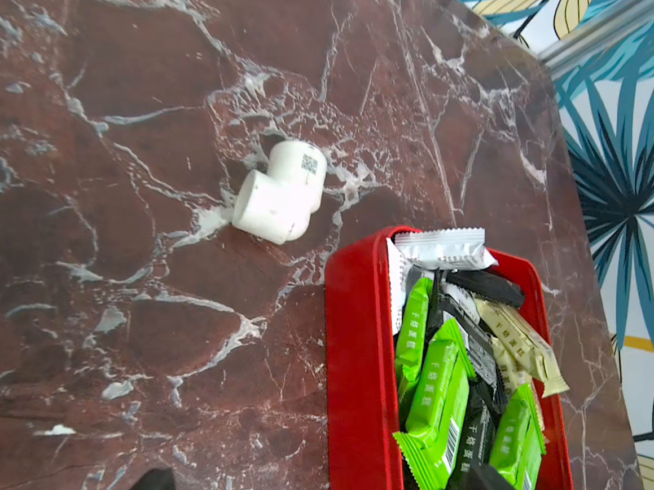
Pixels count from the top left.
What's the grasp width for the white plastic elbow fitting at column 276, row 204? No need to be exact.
Close to 5 cm.
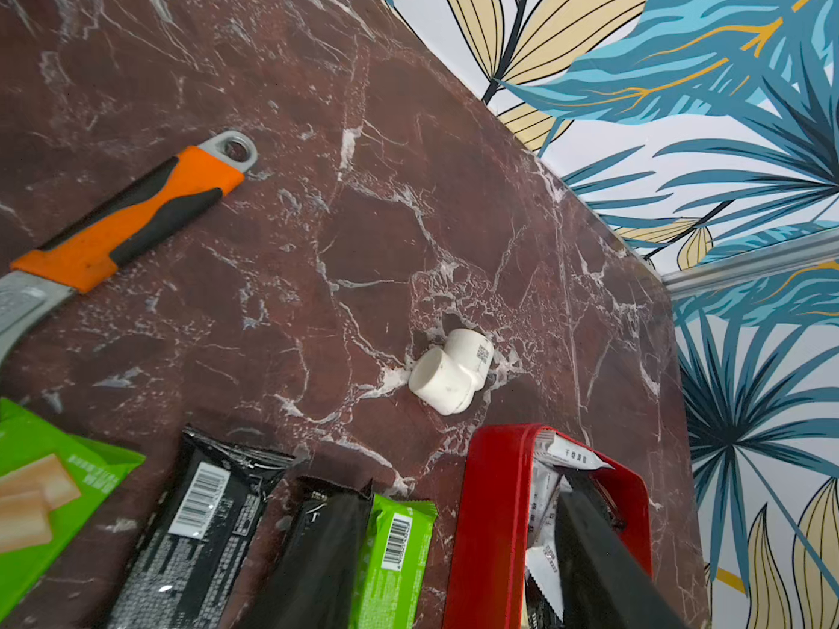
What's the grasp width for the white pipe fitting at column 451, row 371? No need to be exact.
Close to 5 cm.
